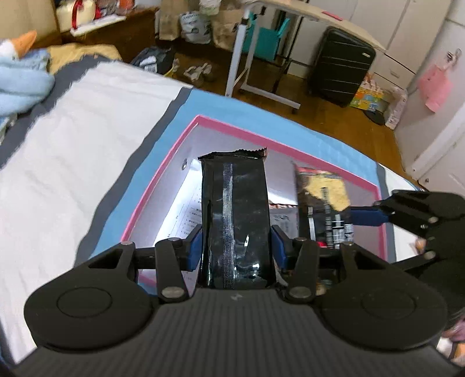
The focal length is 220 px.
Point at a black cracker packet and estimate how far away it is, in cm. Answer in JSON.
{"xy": [236, 255], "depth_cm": 13.0}
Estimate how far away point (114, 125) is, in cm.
39.0
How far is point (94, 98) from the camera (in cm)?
42.2
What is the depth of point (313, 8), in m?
0.654
